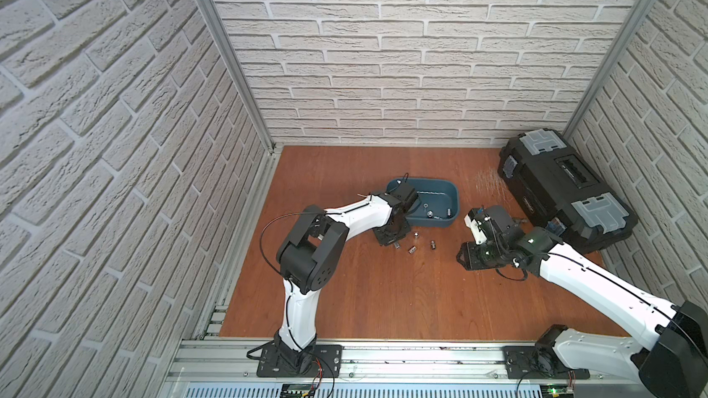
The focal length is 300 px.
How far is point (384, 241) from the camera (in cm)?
86.4
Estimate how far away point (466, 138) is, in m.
1.24
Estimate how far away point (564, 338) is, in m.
0.64
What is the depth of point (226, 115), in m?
0.97
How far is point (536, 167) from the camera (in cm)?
94.6
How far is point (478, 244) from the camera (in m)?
0.73
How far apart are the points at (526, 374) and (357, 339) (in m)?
0.42
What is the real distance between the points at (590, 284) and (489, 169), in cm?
70.5
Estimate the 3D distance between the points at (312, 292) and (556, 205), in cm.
69.2
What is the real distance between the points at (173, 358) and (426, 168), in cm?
92.3
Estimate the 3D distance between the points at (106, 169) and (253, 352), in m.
0.50
